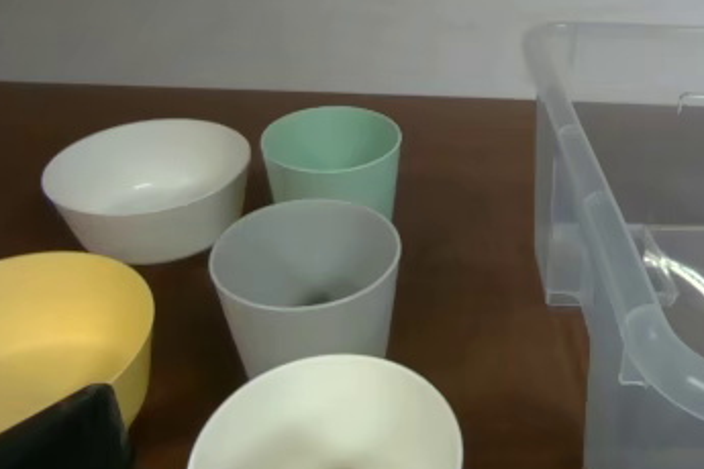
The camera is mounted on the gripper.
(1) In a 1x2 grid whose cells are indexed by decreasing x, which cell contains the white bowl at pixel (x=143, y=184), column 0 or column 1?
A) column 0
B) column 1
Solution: B)
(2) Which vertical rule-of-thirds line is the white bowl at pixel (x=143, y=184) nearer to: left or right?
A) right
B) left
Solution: B)
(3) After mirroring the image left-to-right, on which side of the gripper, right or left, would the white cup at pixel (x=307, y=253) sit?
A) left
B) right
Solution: B)
